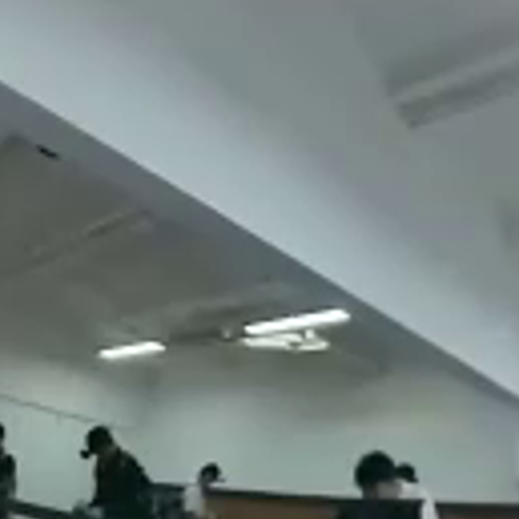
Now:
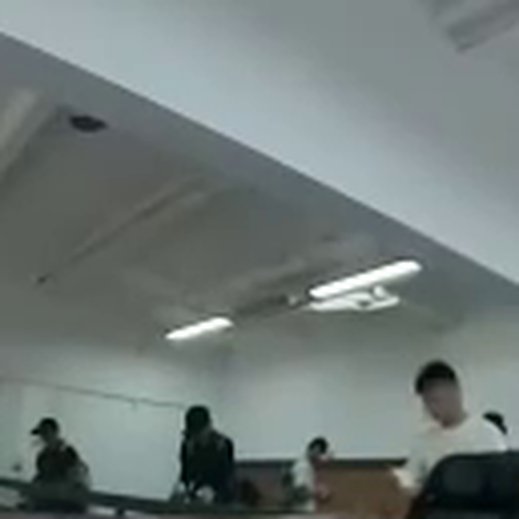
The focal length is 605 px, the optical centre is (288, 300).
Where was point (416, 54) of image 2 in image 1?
[367, 128]
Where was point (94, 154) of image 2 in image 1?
[49, 175]
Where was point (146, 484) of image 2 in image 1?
[56, 497]
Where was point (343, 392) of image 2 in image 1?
[263, 426]
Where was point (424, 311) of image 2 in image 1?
[350, 359]
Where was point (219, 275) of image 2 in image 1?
[158, 301]
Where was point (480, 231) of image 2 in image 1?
[408, 294]
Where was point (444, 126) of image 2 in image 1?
[384, 197]
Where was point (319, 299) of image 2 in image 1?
[252, 336]
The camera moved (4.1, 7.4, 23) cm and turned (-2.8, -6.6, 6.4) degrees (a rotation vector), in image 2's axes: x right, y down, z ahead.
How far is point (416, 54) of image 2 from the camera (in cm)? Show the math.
Match in image 1: (367, 128)
Lens distortion: too large to triangulate
Depth ≈ 284.4 cm
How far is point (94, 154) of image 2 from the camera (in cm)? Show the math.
Match in image 1: (49, 175)
Lens distortion: too large to triangulate
Depth ≈ 465.1 cm
